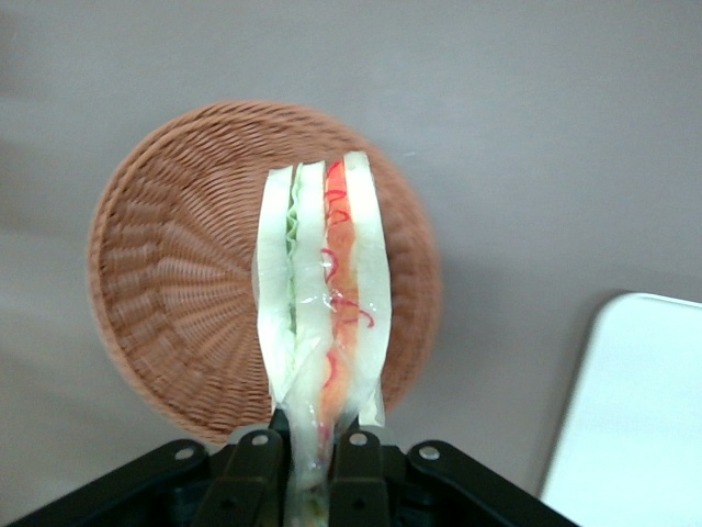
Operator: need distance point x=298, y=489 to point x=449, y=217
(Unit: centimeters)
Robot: ~28.5cm.
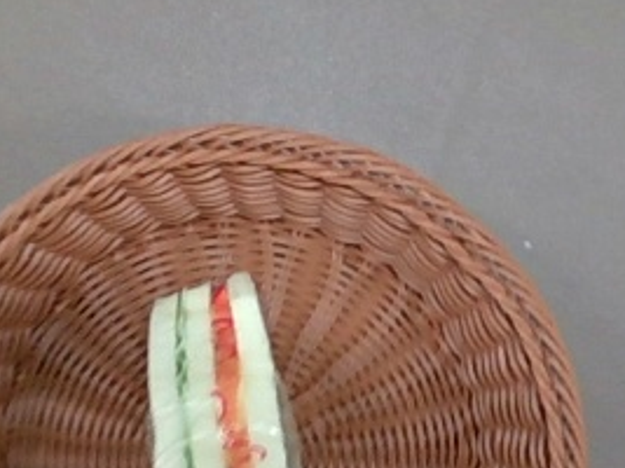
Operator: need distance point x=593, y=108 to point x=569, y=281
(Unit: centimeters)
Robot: ~7.9cm.
